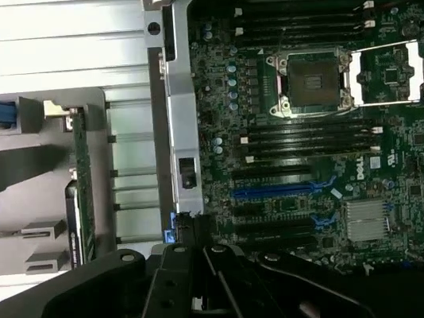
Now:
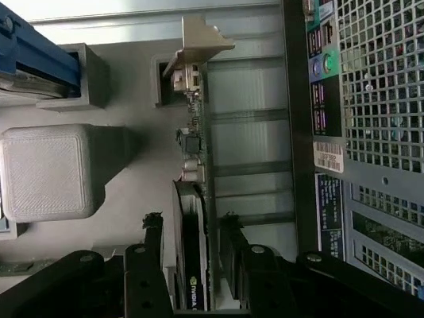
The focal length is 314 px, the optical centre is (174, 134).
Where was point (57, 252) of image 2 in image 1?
[7, 226]
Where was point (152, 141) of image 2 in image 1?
[69, 154]
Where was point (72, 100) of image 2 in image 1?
[11, 130]
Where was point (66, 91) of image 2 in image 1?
[7, 126]
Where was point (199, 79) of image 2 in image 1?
[74, 123]
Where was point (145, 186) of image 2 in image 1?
[65, 183]
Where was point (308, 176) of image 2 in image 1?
[167, 177]
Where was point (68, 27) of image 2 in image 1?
[15, 78]
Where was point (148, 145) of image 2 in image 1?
[67, 156]
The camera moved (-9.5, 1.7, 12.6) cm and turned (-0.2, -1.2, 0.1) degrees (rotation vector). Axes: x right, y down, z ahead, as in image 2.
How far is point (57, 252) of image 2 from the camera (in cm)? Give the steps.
Same point in image 1: (7, 226)
Lens distortion: small
Without the rotation = (7, 226) rotated by (0.2, 1.2, -0.1) degrees = (16, 224)
Shift in x = 16 - 57 = -41 px
Pixels from centre = 16 - 174 = -158 px
Depth = (focal length · move right - pixels from centre · move ahead) / shift = (314 · (-9.5) - (-158) · 12.6) / (-41) = (-2983 - (-1990.8)) / (-41) = -992.2 / (-41) = 24.2 cm
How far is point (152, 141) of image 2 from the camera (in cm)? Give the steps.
Same point in image 1: (69, 154)
Lens distortion: small
Without the rotation = (69, 154) rotated by (0.2, 1.2, -0.1) degrees = (76, 153)
Shift in x = 76 - 152 = -76 px
Pixels from centre = 76 - 174 = -98 px
Depth = (focal length · move right - pixels from centre · move ahead) / shift = (314 · (-9.5) - (-98) · 12.6) / (-76) = (-2983 - (-1234.8)) / (-76) = -1748.2 / (-76) = 23.0 cm
